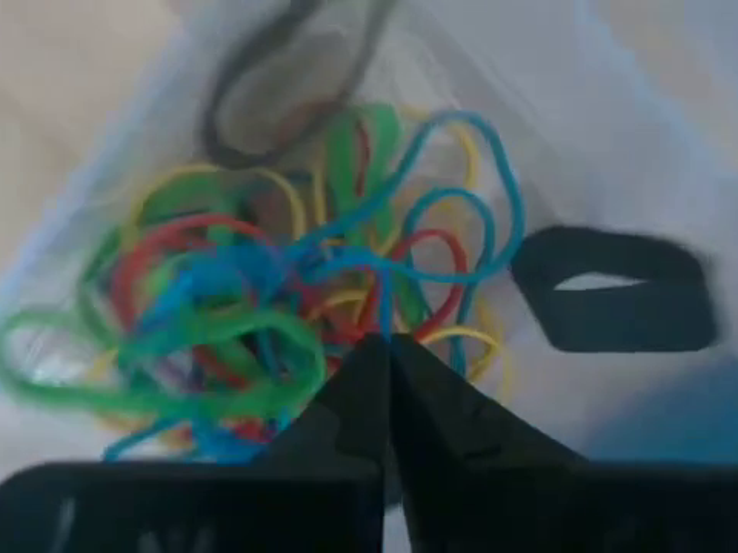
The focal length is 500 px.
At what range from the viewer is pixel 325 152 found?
0.449 ft

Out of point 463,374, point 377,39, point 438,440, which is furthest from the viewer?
point 463,374

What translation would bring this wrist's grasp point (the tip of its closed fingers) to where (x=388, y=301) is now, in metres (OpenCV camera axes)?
(0.002, -0.010, 0.039)

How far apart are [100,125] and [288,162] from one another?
5.2 centimetres

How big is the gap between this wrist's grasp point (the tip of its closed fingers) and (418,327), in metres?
0.045

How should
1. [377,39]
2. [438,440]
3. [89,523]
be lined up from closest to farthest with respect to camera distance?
[89,523]
[438,440]
[377,39]

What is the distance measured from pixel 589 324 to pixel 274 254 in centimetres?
8.7

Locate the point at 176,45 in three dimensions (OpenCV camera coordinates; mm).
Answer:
(-50, -60, 124)

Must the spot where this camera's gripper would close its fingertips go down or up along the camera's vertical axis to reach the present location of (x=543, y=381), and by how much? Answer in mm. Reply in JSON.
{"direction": "down", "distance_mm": 20}

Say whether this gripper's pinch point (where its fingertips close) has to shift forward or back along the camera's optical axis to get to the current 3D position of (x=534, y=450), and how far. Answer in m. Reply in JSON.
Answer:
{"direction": "back", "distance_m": 0.051}

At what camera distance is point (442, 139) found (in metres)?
0.142

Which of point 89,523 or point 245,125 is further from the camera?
point 245,125

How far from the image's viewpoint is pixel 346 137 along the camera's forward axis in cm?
13.7

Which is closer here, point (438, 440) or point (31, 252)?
point (438, 440)

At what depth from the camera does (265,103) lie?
131 millimetres

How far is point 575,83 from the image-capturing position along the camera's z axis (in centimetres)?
14.1

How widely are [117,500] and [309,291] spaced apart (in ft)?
0.361

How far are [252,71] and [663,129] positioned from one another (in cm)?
11.9

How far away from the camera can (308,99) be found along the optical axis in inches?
5.21

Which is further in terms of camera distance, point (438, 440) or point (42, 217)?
point (42, 217)

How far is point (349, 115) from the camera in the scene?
0.444 feet

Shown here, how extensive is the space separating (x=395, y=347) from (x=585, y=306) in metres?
0.064

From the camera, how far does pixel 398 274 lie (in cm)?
14.8

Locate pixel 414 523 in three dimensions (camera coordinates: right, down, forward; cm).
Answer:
(0.7, 4.0, 8.2)

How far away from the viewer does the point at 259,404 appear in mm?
136

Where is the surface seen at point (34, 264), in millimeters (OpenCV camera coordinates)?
(-100, -3, 142)

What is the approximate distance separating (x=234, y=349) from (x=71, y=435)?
0.076 meters
